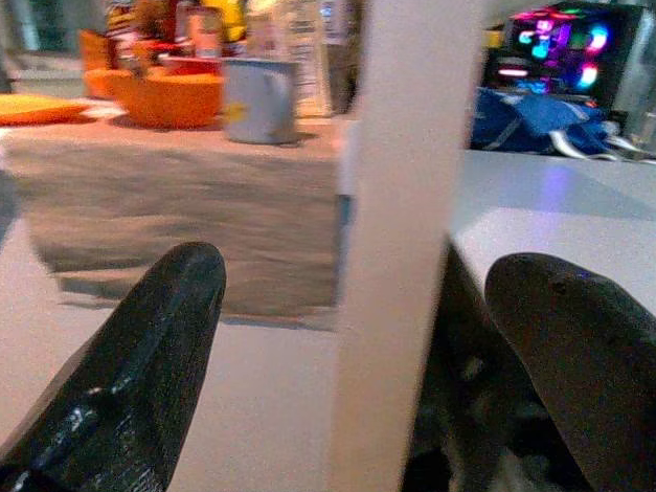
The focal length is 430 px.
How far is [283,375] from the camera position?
506 mm

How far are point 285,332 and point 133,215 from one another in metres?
0.204

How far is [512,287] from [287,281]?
35.9 cm

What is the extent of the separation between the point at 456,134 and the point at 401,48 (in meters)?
0.086

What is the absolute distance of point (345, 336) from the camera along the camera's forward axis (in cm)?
46.3

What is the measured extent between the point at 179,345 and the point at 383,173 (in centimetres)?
33.5

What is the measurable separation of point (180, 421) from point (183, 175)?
0.370 m

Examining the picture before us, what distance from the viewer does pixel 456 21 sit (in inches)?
13.07

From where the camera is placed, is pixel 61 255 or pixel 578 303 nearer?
pixel 578 303

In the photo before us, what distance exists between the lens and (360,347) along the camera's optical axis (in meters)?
0.465

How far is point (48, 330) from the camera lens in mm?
520

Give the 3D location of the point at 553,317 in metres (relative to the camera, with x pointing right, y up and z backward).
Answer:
(0.042, -0.013, -0.079)

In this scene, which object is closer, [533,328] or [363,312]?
[533,328]

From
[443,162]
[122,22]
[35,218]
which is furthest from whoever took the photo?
[122,22]

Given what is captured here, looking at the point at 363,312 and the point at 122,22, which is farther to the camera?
the point at 122,22

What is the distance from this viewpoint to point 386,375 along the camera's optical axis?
475 millimetres

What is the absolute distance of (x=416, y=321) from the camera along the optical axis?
0.442 metres

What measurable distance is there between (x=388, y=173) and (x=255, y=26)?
489 mm

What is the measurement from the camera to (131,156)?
40.9 cm

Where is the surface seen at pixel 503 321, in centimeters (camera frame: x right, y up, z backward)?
(4.1, -1.8, -9.9)

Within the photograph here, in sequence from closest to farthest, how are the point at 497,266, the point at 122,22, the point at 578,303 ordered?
the point at 578,303 < the point at 497,266 < the point at 122,22

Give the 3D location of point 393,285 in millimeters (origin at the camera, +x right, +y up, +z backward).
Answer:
(67, -40, -428)

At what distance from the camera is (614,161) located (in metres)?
0.933
